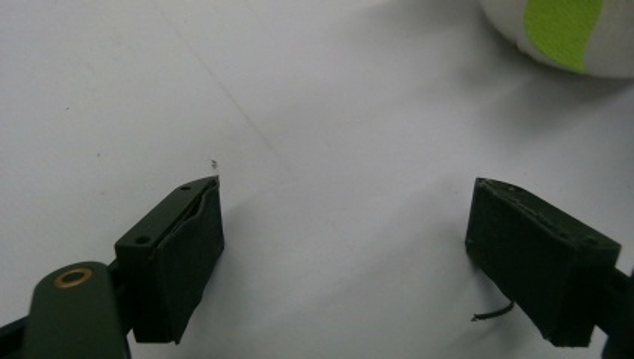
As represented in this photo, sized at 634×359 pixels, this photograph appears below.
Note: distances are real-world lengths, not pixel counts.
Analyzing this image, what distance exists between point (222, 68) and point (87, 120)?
60 mm

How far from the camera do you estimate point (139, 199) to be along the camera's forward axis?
11.8 cm

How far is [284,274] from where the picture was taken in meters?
0.106

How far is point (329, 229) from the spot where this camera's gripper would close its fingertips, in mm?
11

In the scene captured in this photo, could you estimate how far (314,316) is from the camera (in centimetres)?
10.0

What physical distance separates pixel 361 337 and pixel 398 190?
51 millimetres

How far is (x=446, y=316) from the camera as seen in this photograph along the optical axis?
0.100 meters

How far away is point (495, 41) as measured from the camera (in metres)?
0.158

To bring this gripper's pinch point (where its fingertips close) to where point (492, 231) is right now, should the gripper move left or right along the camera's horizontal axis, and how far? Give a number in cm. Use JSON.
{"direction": "right", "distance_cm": 3.6}

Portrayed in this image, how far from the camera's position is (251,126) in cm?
13.0

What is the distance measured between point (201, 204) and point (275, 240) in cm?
3.5

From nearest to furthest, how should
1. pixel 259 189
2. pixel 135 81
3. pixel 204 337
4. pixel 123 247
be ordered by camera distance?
pixel 123 247, pixel 204 337, pixel 259 189, pixel 135 81

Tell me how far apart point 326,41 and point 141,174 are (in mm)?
99

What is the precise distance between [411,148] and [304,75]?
5.6 cm

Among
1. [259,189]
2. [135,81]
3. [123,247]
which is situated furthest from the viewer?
[135,81]

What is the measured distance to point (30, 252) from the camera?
0.362 feet

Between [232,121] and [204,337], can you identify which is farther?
[232,121]

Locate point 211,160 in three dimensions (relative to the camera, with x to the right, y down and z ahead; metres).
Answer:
(-0.041, -0.007, 0.126)

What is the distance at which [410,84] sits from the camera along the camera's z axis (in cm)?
14.4

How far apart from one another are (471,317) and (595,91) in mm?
119

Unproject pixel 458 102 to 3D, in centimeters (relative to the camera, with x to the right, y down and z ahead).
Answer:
(6.1, -3.3, 14.0)

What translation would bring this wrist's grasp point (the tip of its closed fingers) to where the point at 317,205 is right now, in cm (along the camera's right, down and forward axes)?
(-0.9, 0.2, 0.2)

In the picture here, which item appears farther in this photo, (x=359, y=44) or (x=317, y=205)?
(x=359, y=44)

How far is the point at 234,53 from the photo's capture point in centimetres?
14.8

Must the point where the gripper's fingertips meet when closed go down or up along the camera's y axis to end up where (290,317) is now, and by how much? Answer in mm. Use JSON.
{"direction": "down", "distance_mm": 35}

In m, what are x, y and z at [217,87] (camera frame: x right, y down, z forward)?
(-0.043, -0.040, 0.139)
